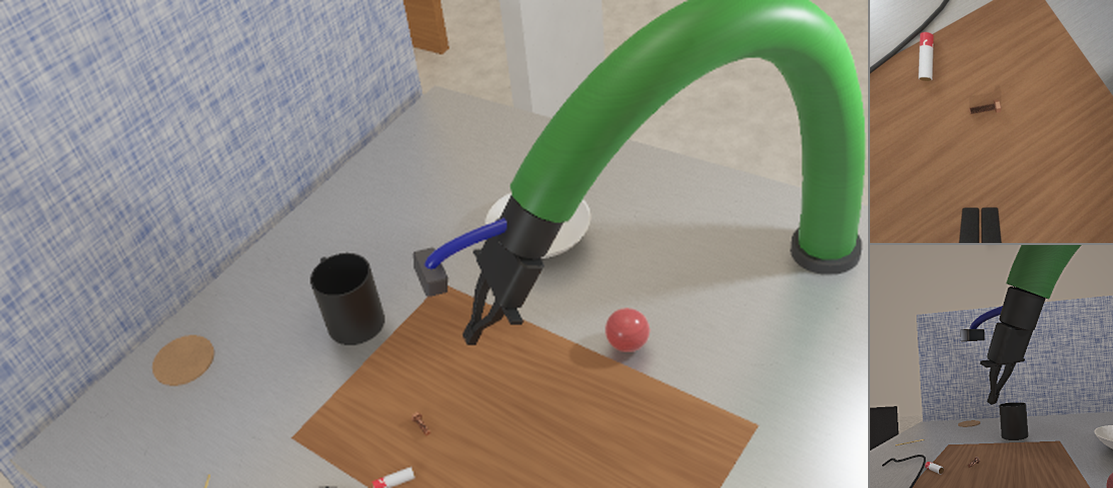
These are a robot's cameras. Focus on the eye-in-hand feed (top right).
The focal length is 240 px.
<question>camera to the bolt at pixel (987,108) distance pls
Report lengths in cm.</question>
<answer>About 26.2 centimeters</answer>
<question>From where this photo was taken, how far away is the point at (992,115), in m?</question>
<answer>About 0.271 meters</answer>
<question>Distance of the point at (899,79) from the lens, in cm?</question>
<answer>About 26.3 centimeters</answer>
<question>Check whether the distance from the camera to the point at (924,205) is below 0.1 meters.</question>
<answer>No</answer>
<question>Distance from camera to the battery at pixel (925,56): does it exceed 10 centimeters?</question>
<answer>Yes</answer>
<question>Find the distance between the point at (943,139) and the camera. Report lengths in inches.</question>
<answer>About 10.3 inches</answer>
